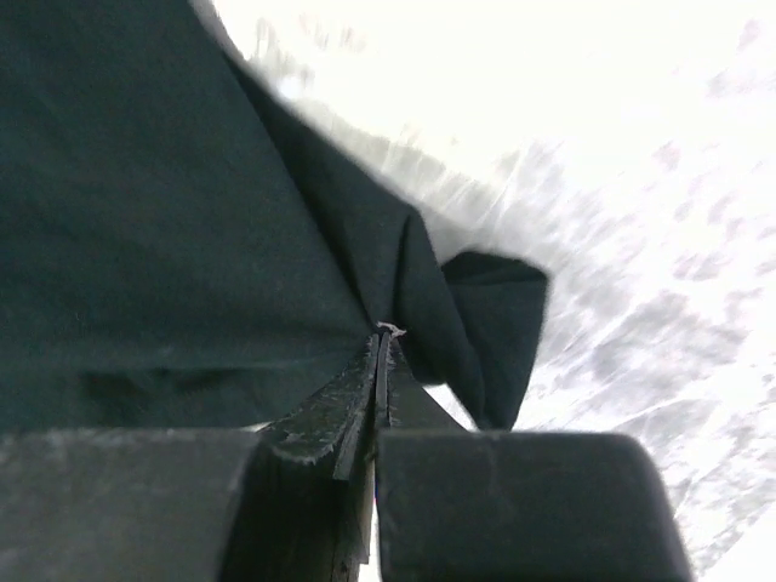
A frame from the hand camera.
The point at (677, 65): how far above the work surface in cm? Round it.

0 centimetres

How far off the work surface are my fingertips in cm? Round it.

6 centimetres

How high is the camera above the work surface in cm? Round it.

20 centimetres

